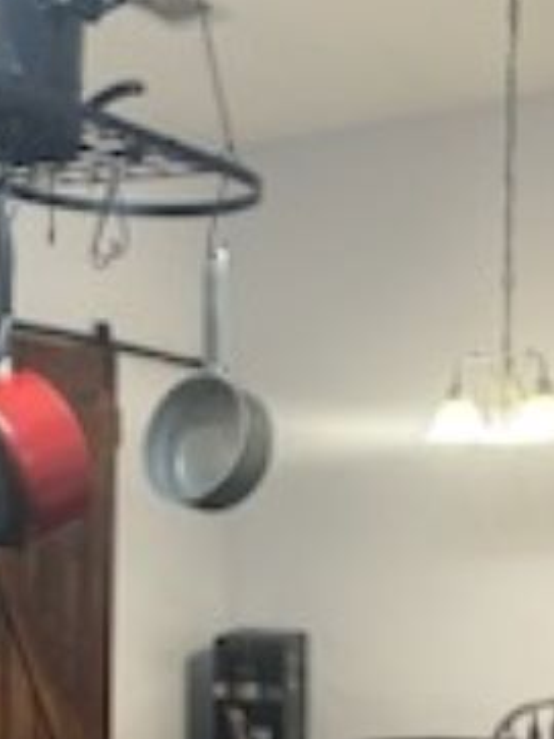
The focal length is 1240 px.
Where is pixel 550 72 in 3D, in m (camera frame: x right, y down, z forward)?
(0.88, -0.94, 4.26)

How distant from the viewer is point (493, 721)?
14.3ft

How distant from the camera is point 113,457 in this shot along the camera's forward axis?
449 cm

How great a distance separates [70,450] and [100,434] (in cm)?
296

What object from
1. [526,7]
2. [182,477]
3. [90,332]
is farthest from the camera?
[90,332]

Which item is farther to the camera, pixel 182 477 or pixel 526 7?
pixel 526 7

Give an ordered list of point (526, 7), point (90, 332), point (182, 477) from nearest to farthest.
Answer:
point (182, 477) → point (526, 7) → point (90, 332)

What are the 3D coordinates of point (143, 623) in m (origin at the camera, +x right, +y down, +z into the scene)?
(-0.50, 0.96, 4.61)

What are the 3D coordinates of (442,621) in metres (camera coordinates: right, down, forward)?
(0.61, 0.92, 4.50)

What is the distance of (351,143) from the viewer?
15.9 feet

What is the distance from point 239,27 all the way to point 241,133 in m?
1.10

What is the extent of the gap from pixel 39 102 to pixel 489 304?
11.0 ft

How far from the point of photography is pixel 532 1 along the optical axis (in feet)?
12.1

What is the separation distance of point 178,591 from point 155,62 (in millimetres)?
1940

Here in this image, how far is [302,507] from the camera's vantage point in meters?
4.87

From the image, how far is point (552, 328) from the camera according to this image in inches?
173

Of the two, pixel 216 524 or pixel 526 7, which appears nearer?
pixel 526 7

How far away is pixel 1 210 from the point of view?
149 centimetres

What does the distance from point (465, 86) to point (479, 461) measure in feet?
4.16

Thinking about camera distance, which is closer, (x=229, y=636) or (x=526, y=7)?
(x=526, y=7)

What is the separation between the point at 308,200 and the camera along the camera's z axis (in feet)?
16.2

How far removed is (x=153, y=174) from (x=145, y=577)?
3.23 meters

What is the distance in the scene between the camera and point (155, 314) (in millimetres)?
4800
